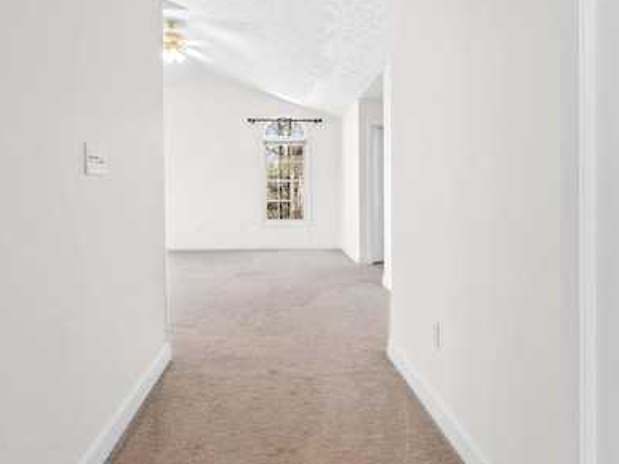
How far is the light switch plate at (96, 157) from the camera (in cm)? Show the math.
Endpoints: (95, 144), (95, 176)
Actual size ≈ 11.4 cm
Size in pixels = 176 - 144 = 32 px
Focal length ≈ 480 px
Depth = focal length * actual size / size in pixels = 480 * 11.4 / 32 = 171.0 cm
